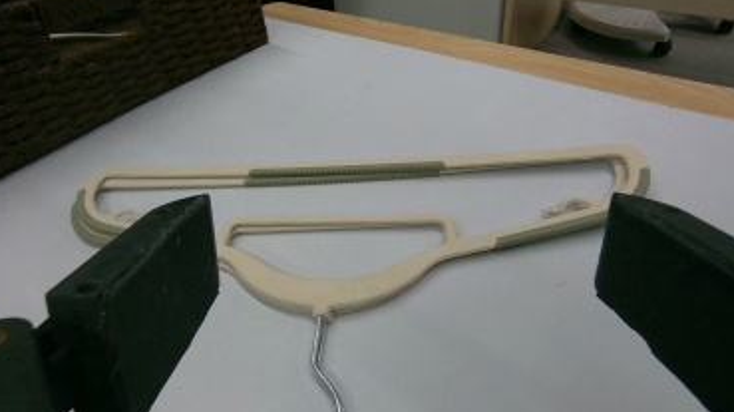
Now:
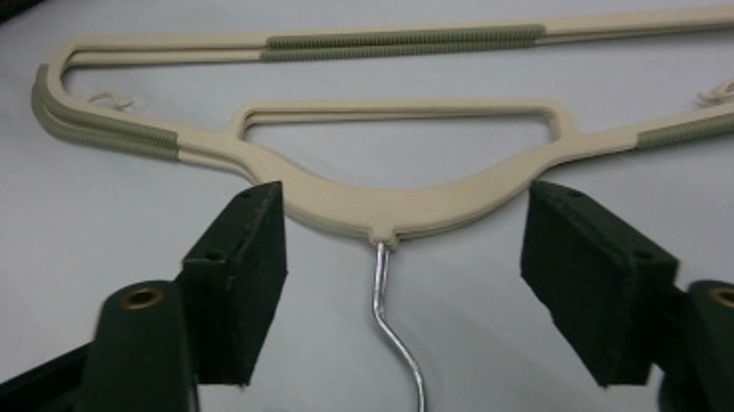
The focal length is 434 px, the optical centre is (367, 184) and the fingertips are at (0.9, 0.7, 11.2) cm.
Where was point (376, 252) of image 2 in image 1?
[316, 323]
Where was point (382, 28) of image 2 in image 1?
[333, 163]
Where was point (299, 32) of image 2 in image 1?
[273, 165]
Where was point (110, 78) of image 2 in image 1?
[132, 199]
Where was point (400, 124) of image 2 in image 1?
[343, 233]
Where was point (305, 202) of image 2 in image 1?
[269, 288]
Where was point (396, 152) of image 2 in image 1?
[337, 252]
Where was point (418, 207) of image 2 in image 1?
[347, 291]
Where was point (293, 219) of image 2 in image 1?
[261, 302]
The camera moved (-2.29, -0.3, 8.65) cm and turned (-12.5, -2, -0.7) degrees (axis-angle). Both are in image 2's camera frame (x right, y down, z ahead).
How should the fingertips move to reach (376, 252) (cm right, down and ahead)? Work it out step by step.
Same point in image 1: (316, 323)
Lens distortion: small
Corrected for the turn = (316, 323) rotated by (12.5, 2, 0.7) degrees = (332, 223)
Disparity in x = 332 − 376 = -44 px
Pixels from centre = 332 − 367 = -35 px
Depth = (focal length × move right − pixels from centre × move ahead) ÷ disparity = (434 × (-2.29) − (-35) × 8.65) ÷ (-44) = (-993.86 − (-302.75)) ÷ (-44) = -691.11 ÷ (-44) = 15.7 cm
Right of the camera = (x − centre x) × depth ÷ focal length = (376 − 367) × 15.7 ÷ 434 = 0.3 cm
Down from the camera = (y − centre y) × depth ÷ focal length = (252 − 184) × 15.7 ÷ 434 = 2.5 cm
From the fingertips = (right, down, depth) − fingertips = (0.3, 2.5, 15.7) − (0.9, 0.7, 11.2) = (-0.6, 1.8, 4.5) cm
Would closing now pinch that exact spot? no
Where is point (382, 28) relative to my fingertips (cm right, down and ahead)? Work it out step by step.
Same point in image 1: (333, 163)
Lens distortion: small
Corrected for the turn = (333, 163) rotated by (12.5, 2, 0.7) degrees = (348, 65)
Disparity in y = 65 − 28 = 37 px
Pixels from centre = 65 − 184 = -119 px
Depth = (focal length × move down − pixels from centre × move ahead) ÷ disparity = (434 × (-0.3) − (-119) × 8.65) ÷ 37 = (-130.2 − (-1029.35)) ÷ 37 = 899.15 ÷ 37 = 24.3 cm
Right of the camera = (x − centre x) × depth ÷ focal length = (382 − 367) × 24.3 ÷ 434 = 0.8 cm
Down from the camera = (y − centre y) × depth ÷ focal length = (28 − 184) × 24.3 ÷ 434 = -8.7 cm
From the fingertips = (right, down, depth) − fingertips = (0.8, -8.7, 24.3) − (0.9, 0.7, 11.2) = (-0.1, -9.4, 13.1) cm
Would closing now pinch that exact spot? no
